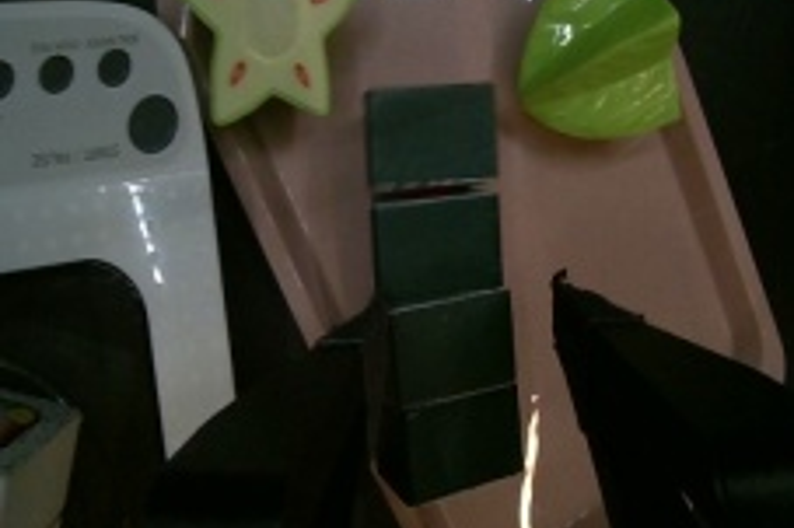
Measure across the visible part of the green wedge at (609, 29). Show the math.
Actual size ≈ 4.3 cm
Endpoints: (529, 29), (680, 29)
Apparent size = 680 − 529 = 151 px
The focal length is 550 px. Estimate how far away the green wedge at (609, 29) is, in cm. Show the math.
Distance from the camera = focal length × actual size / apparent size = 550 × 4.3 / 151 = 15.7 cm
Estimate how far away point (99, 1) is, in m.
0.151
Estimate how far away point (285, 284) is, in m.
0.172
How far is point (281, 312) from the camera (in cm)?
18.1
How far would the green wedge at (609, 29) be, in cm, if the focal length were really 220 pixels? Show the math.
Distance from the camera = focal length × actual size / apparent size = 220 × 4.3 / 151 = 6.3 cm
